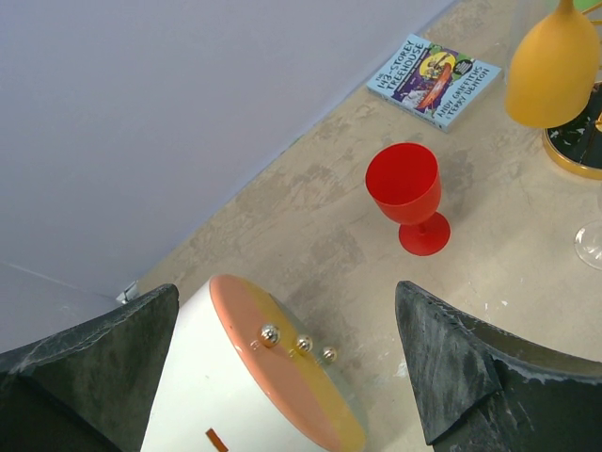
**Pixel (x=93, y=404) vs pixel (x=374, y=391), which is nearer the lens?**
pixel (x=93, y=404)

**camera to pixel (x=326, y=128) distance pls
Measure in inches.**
approximately 28.4 inches

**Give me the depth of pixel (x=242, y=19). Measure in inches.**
approximately 22.0 inches

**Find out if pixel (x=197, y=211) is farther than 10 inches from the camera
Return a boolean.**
true

